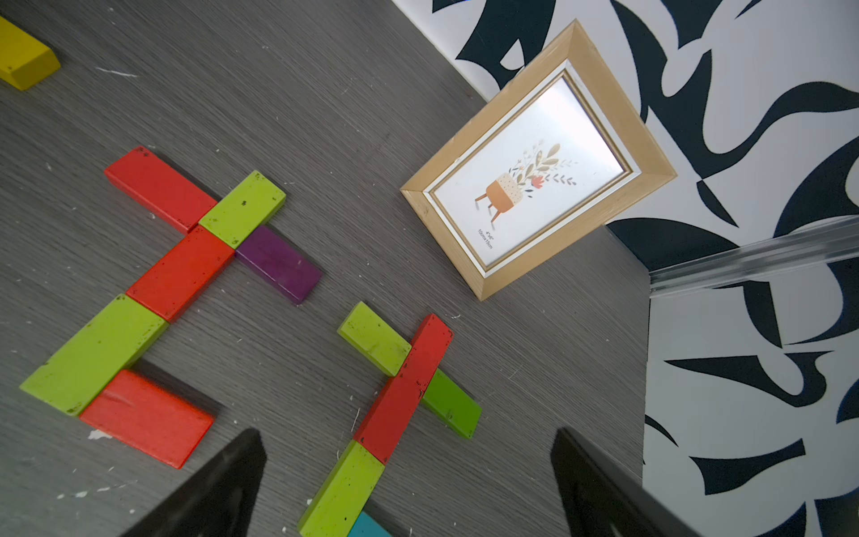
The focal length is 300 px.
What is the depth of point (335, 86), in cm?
32.8
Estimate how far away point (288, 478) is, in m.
0.209
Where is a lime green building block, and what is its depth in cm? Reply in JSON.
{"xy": [329, 517], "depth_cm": 20.2}
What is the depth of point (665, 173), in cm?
23.9
